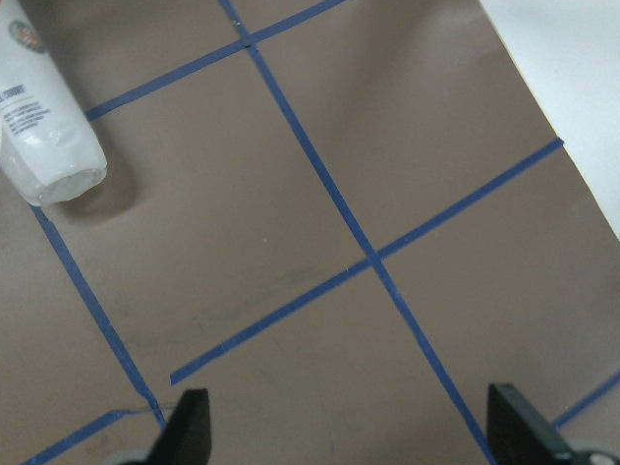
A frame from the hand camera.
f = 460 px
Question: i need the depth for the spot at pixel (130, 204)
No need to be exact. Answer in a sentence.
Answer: From the viewpoint of this photo, the spot at pixel (130, 204) is 45 cm away.

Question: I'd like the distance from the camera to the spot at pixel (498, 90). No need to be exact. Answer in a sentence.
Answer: The spot at pixel (498, 90) has a depth from the camera of 53 cm.

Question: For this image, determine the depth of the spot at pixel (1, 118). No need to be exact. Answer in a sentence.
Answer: The range from the camera to the spot at pixel (1, 118) is 39 cm.

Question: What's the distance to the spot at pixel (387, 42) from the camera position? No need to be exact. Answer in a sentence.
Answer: The depth of the spot at pixel (387, 42) is 51 cm.

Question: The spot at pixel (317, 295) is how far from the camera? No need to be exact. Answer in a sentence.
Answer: The spot at pixel (317, 295) appears at a camera distance of 47 cm.

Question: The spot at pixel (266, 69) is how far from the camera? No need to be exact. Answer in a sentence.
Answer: The distance from the camera to the spot at pixel (266, 69) is 49 cm.

